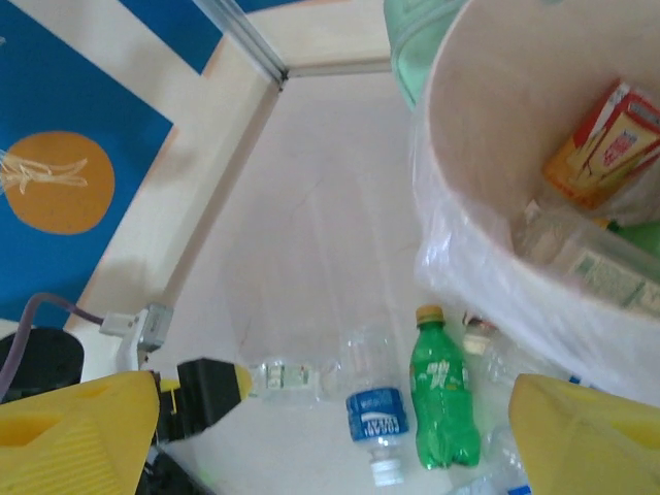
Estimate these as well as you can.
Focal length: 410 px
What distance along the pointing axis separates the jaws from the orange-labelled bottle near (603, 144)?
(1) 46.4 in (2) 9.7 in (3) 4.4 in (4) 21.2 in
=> (2) 9.7 in
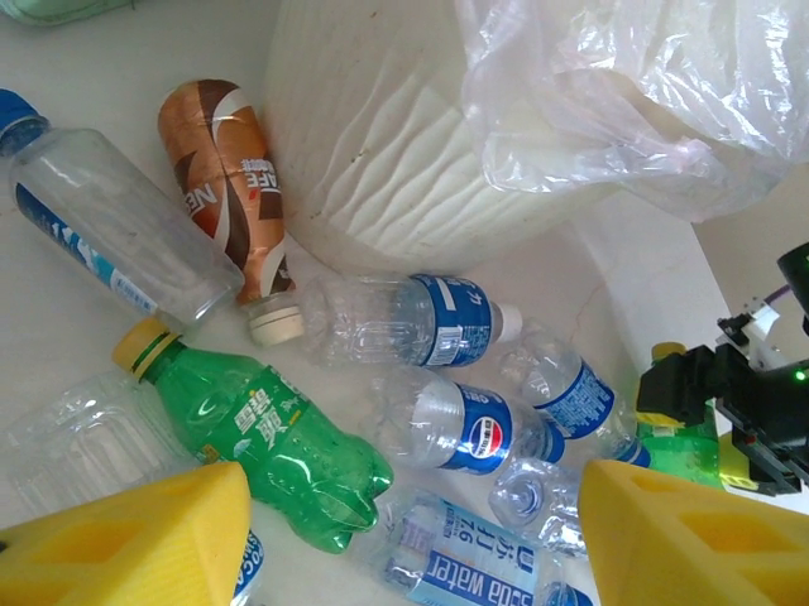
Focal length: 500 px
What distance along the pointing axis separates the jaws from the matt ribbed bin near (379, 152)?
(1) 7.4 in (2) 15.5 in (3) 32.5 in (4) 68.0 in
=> (1) 7.4 in
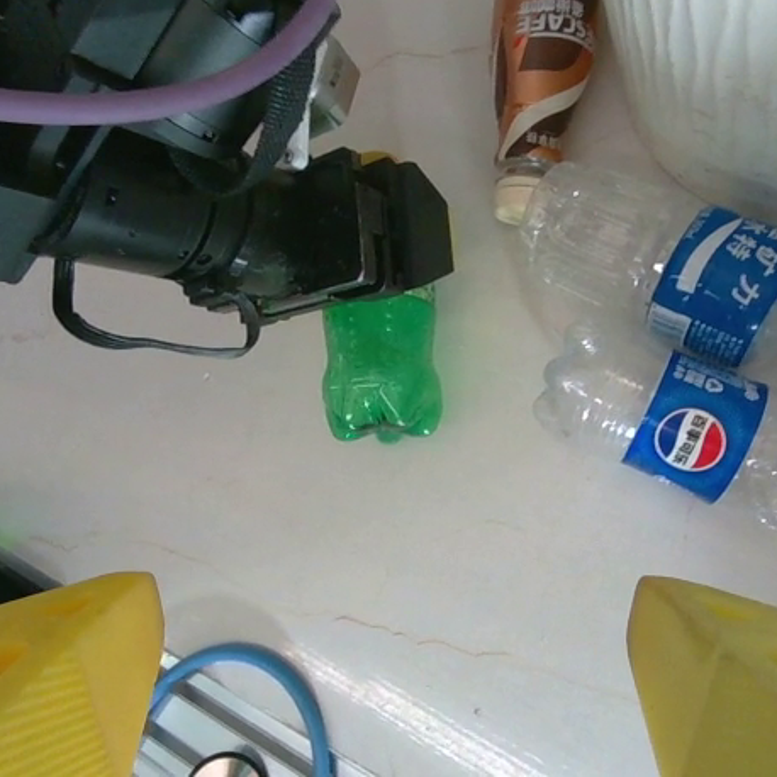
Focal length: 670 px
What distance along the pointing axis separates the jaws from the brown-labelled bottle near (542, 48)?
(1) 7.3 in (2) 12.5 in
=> (2) 12.5 in
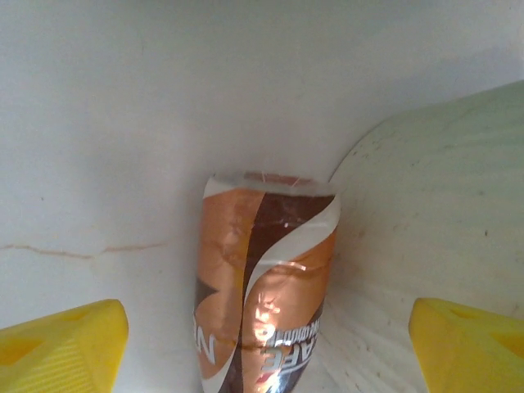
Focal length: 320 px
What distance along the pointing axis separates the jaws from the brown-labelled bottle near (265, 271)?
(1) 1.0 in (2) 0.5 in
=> (1) 1.0 in
